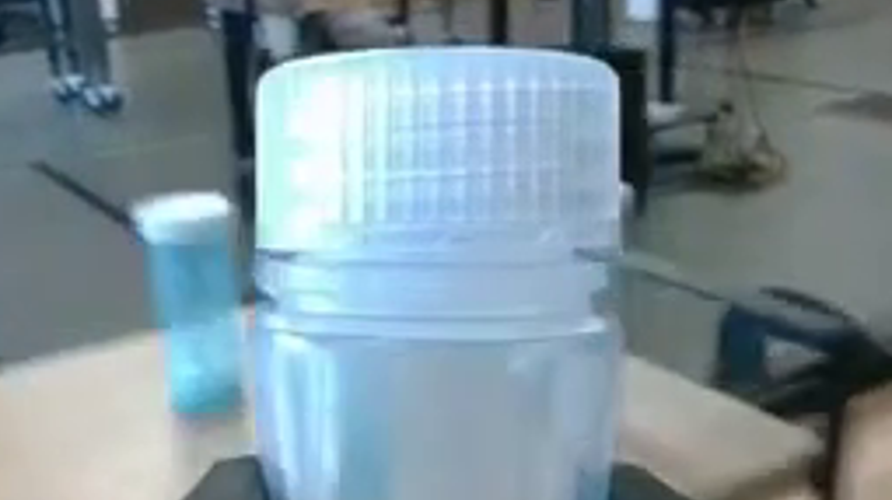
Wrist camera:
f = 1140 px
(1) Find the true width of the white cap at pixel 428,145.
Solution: About 0.6 in.
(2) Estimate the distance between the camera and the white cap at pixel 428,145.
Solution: It's 3.6 in away.
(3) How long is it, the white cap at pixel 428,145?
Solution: My estimate is 1.2 in.
